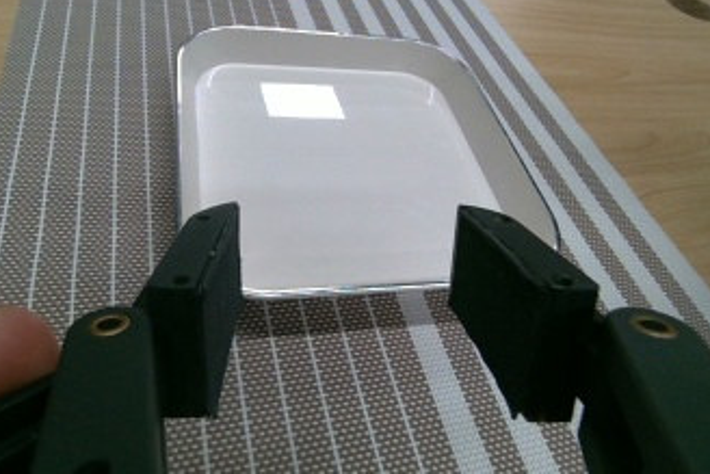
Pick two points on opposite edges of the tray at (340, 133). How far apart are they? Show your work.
Real size ~ 15.1 cm
Edges: (178, 161), (518, 161)
Size in the image = 518 - 178 = 340 px
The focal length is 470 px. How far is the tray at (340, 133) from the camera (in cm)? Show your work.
Depth = focal length * real size / size in the image = 470 * 15.1 / 340 = 20.9 cm
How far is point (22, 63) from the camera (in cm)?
21.9
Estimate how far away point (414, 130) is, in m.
0.24
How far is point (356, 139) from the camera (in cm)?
22.8
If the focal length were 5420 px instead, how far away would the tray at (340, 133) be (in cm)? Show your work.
Depth = focal length * real size / size in the image = 5420 * 15.1 / 340 = 240.7 cm
